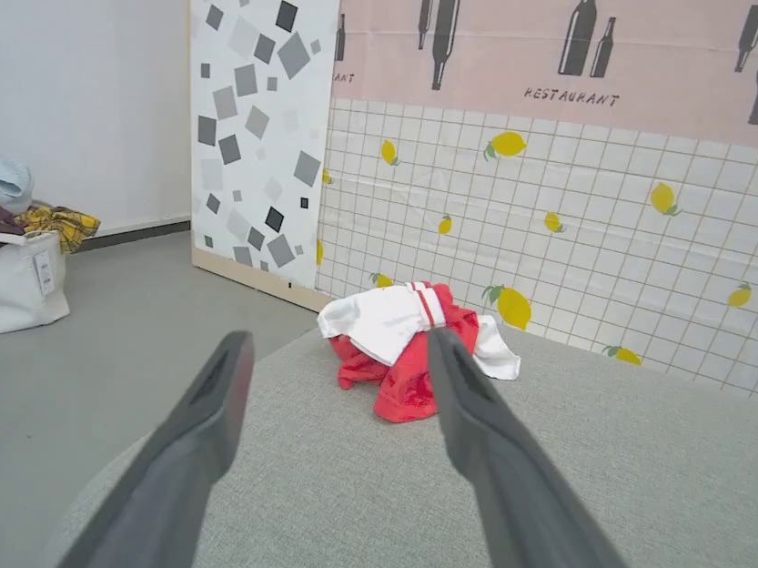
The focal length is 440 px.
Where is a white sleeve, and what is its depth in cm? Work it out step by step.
Location: (496, 360)
Opposite edges: (479, 331), (510, 380)
Size in the image = sqrt((510 - 479)**2 + (380 - 331)**2) = 58 px
True size ~ 5.9 cm
Distance from the camera = focal length * true size / size in the image = 440 * 5.9 / 58 = 44.8 cm
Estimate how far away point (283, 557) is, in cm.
26.4
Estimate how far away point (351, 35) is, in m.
1.061
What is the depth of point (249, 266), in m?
1.489
